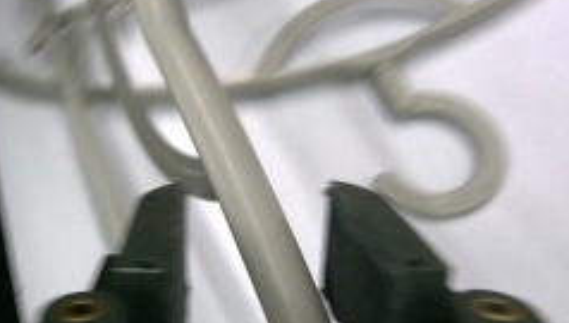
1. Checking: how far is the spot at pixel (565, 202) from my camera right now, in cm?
24 cm.
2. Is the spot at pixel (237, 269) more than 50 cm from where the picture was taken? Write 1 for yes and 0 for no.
0
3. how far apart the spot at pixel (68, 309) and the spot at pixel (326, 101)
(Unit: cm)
22 cm.
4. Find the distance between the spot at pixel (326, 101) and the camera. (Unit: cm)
27 cm.
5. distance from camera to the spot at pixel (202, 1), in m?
0.31 m.
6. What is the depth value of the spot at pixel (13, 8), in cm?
31 cm.
